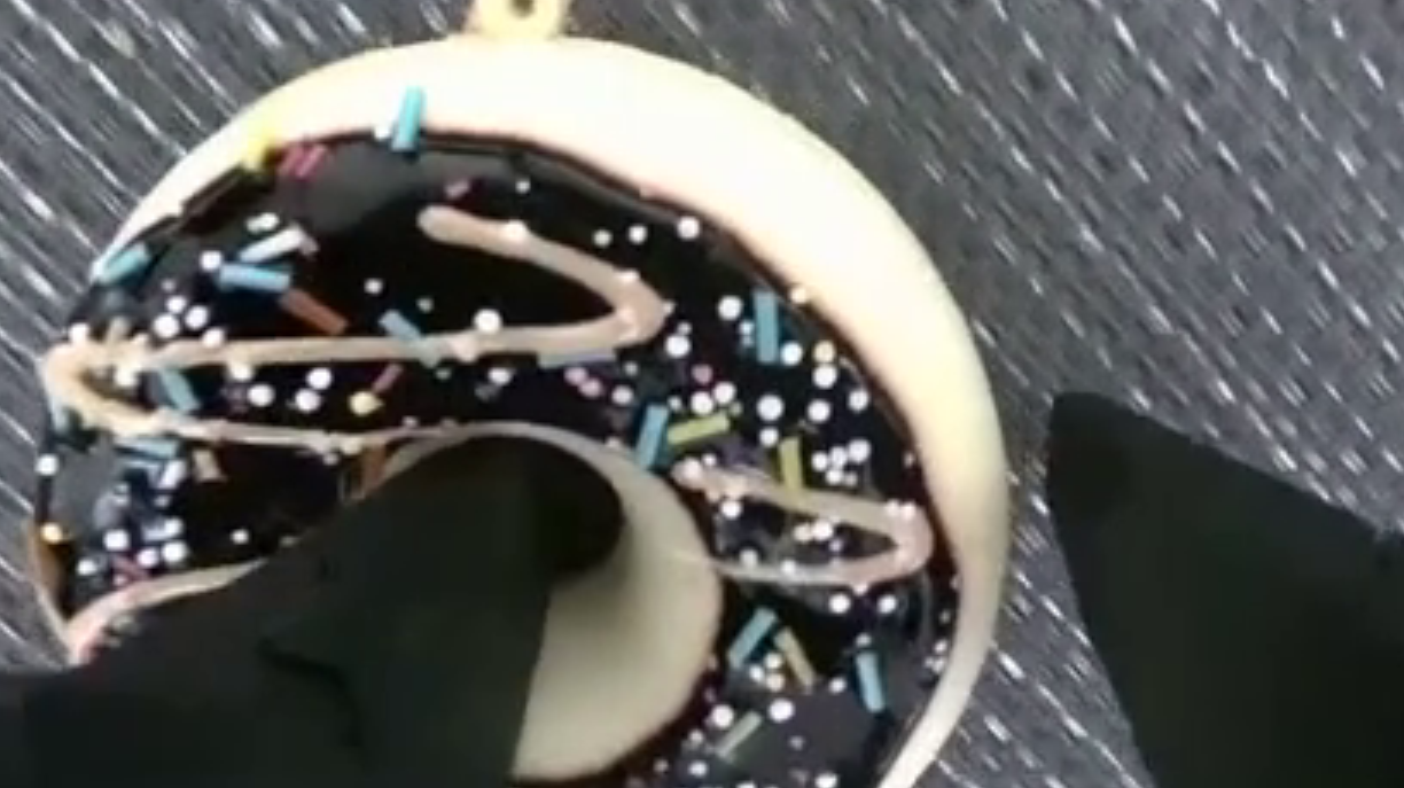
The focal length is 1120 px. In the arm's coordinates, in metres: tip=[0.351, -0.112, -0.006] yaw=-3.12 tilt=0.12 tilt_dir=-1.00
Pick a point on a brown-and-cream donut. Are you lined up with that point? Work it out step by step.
Brown-and-cream donut: pixel (597, 445)
Where the gripper would land: (813, 436)
Gap right in the picture ≈ -0.018 m
Gap up in the picture ≈ 0.009 m
Picture right, in the arm's axes = (cos(yaw), sin(yaw)) = (cos(-3.12), sin(-3.12)) = (-1.000, -0.022)
Picture up, in the arm's axes = (-sin(yaw), cos(yaw)) = (0.022, -1.000)
Move = gap right × picture right + gap up × picture up = -0.018 × (-1.000, -0.022) + 0.009 × (0.022, -1.000) = (0.018, -0.009) m
New position = tip + move = (0.351, -0.112) + (0.018, -0.009) = (0.369, -0.121) m
Distance to move = √(0.018² + (-0.009)²) = 0.02012 m
Lined up (within 0.02 m)? 0.02012 ≥ 0.02, so no
